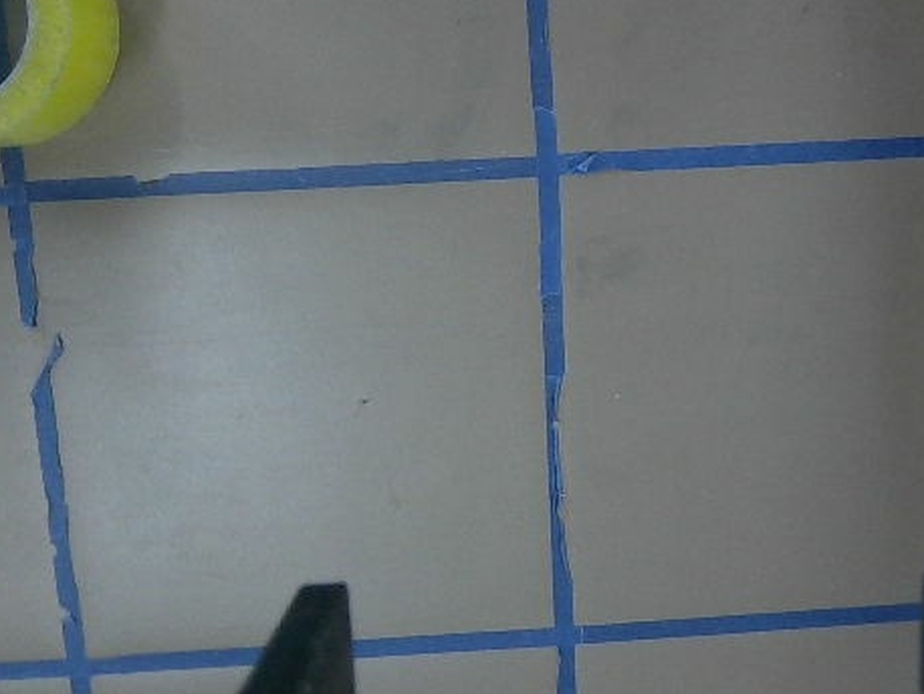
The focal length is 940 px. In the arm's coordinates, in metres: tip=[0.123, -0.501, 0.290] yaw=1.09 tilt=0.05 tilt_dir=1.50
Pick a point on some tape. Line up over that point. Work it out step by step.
Tape: at (65, 63)
Where the gripper would land: (559, 325)
Gap right in the image ≈ -0.199 m
Gap up in the image ≈ 0.122 m
Image right, in the arm's axes = (cos(yaw), sin(yaw)) = (cos(1.09), sin(1.09)) = (0.462, 0.887)
Image up, in the arm's axes = (-sin(yaw), cos(yaw)) = (-0.887, 0.462)
Move = gap right × image right + gap up × image up = -0.199 × (0.462, 0.887) + 0.122 × (-0.887, 0.462) = (-0.200, -0.120) m
Target = tip + move = (0.123, -0.501) + (-0.200, -0.120) = (-0.077, -0.621) m
Length of the move = √((-0.200)² + (-0.120)²) = 0.233 m
Lined up before the move (within 0.02 m)? 0.233 ≥ 0.02, so no
